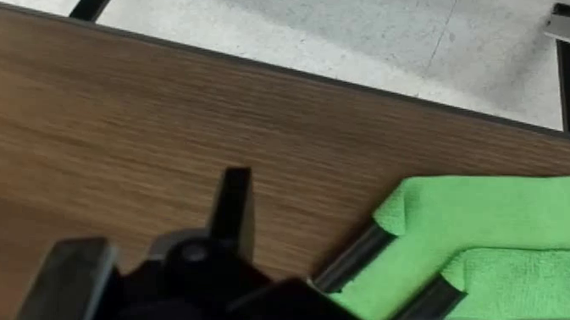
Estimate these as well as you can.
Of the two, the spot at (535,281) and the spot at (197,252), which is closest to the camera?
Between the spot at (535,281) and the spot at (197,252), the one more in the foreground is the spot at (197,252).
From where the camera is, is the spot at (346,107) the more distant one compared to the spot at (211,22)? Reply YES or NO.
NO.
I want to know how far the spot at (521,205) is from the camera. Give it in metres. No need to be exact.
In this image, the depth of the spot at (521,205) is roughly 0.35 m.
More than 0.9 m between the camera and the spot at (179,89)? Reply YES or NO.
NO.
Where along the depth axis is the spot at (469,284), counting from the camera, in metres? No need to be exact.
The range from the camera to the spot at (469,284) is 0.36 m.
